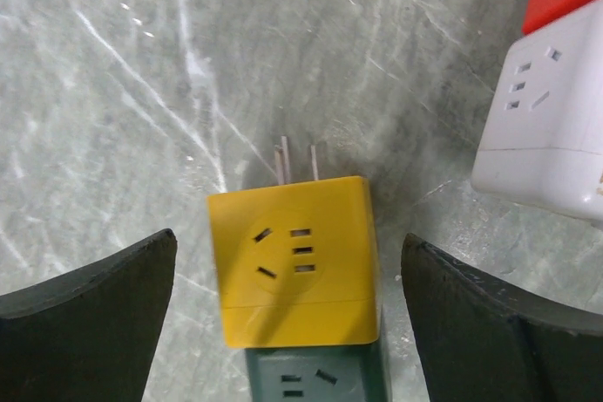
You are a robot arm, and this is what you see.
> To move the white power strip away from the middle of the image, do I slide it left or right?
right
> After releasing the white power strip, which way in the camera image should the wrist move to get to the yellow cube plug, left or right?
left
